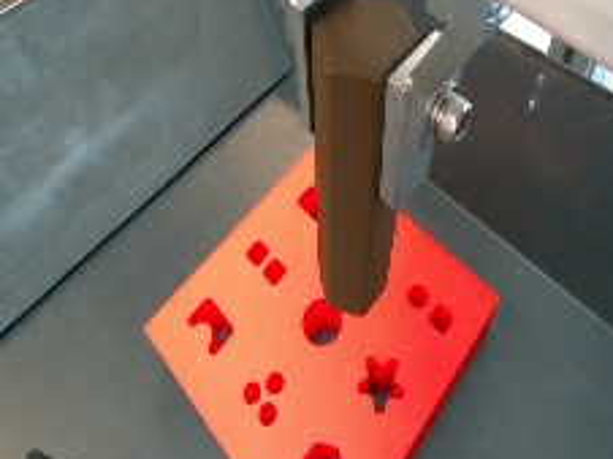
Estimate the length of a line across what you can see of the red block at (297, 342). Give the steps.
Actual size ~ 23.0 cm
Opposite edges: (205, 262), (413, 444)
Size in pixels = sqrt((413 - 205)**2 + (444 - 262)**2) = 276 px
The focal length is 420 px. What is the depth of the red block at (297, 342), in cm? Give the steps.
Distance from the camera = focal length * actual size / size in pixels = 420 * 23.0 / 276 = 35.0 cm
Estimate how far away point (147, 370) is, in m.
0.421
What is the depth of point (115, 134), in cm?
50.2
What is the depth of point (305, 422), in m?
0.340
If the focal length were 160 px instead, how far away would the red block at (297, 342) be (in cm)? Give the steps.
Distance from the camera = focal length * actual size / size in pixels = 160 * 23.0 / 276 = 13.3 cm
